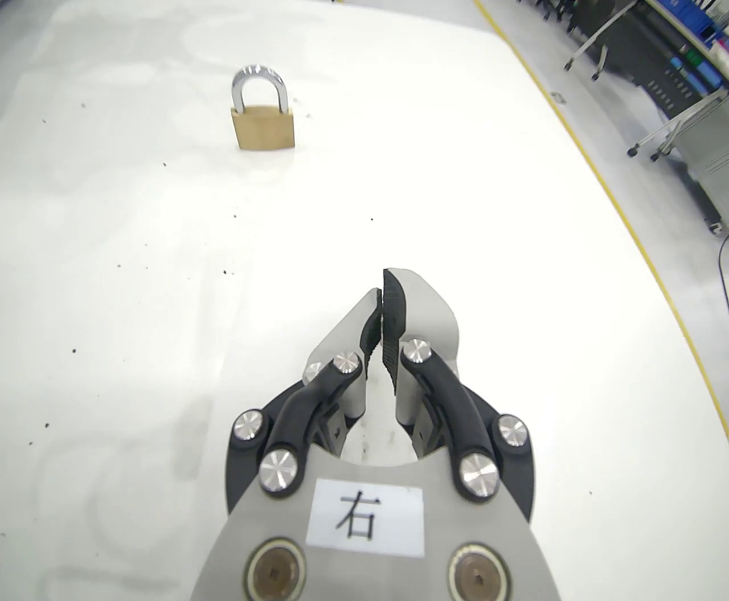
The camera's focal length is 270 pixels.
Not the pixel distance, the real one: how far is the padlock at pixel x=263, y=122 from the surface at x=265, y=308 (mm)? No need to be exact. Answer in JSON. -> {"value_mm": 145}
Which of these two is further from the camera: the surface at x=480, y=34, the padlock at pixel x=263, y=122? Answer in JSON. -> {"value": "surface at x=480, y=34"}
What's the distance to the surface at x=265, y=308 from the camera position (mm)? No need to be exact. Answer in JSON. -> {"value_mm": 177}
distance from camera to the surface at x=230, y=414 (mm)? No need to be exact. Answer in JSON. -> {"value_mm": 148}
